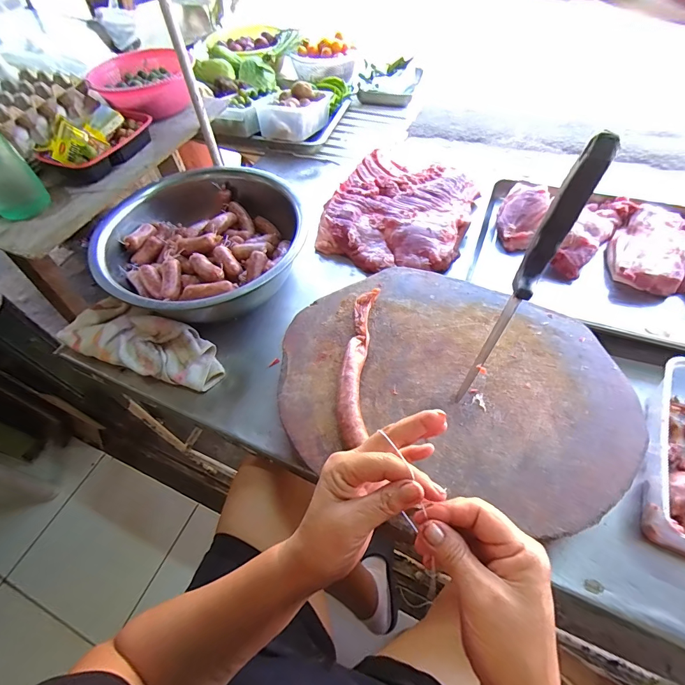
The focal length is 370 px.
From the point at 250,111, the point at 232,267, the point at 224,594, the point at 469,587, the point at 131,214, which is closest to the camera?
the point at 469,587

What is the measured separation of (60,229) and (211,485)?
85.4cm

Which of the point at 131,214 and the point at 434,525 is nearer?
the point at 434,525

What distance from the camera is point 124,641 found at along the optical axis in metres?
0.32

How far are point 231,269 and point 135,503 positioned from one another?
96.0 cm

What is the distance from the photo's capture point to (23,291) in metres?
1.67

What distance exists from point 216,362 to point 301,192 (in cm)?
54.1

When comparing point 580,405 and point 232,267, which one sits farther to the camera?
point 232,267

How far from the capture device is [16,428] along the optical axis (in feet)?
3.61

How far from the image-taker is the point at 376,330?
0.56 m

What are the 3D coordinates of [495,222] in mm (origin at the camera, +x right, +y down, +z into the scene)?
(334, -263, 811)

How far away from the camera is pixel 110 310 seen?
66.2 centimetres

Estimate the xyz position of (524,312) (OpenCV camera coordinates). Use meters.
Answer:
(0.273, -0.044, 0.556)

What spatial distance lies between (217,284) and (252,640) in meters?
0.47

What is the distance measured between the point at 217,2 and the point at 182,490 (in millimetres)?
1634

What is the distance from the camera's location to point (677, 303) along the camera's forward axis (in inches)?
26.29

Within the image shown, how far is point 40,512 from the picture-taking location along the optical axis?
1099mm

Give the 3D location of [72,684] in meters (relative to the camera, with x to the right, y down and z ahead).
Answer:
(-0.195, 0.247, 0.268)

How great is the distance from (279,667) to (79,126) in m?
0.90

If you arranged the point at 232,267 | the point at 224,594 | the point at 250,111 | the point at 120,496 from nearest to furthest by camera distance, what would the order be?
1. the point at 224,594
2. the point at 232,267
3. the point at 250,111
4. the point at 120,496

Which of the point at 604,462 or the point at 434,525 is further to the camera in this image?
the point at 604,462

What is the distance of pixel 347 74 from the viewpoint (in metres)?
1.25

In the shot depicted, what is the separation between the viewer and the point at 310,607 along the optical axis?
49.9cm
